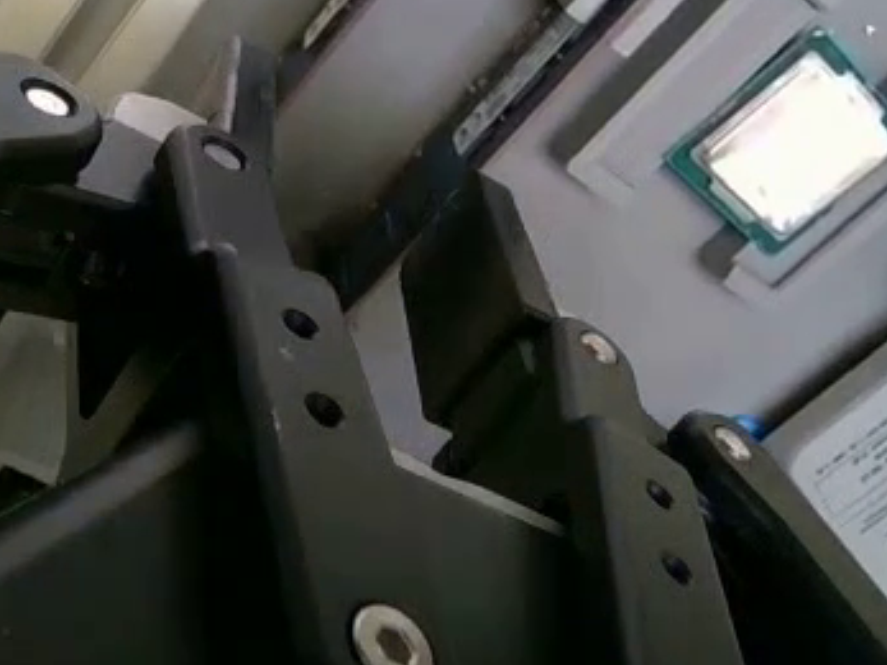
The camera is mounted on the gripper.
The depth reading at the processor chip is 19.5 cm.
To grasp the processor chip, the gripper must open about 3.6 cm.
